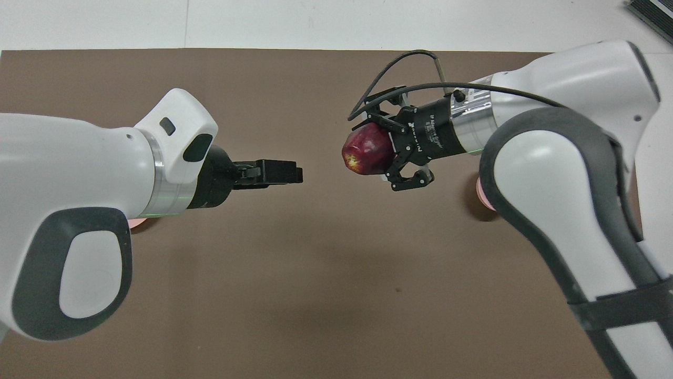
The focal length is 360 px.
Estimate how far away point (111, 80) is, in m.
0.924
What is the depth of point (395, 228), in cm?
86.8
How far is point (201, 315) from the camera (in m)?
0.834
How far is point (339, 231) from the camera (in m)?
0.867
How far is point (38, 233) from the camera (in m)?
0.263
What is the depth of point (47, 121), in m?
0.278
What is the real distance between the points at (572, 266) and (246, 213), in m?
0.712
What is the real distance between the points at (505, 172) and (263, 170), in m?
0.254
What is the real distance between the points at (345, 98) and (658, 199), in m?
0.812
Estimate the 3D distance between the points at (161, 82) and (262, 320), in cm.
64.3
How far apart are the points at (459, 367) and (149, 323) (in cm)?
71.7
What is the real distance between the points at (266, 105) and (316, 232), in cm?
34.5
